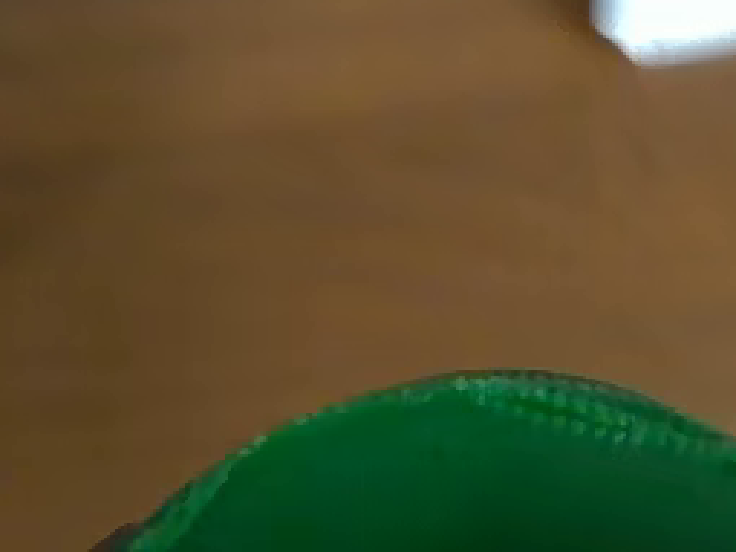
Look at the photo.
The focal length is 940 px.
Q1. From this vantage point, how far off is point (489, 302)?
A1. The camera sees point (489, 302) at a depth of 0.383 meters.

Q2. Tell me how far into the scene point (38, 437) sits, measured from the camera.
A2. Relative to the camera, point (38, 437) sits at a depth of 0.394 meters.

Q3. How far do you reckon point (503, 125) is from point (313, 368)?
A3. The Euclidean distance from point (503, 125) to point (313, 368) measures 0.131 meters.

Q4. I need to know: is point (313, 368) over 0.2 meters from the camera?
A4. yep

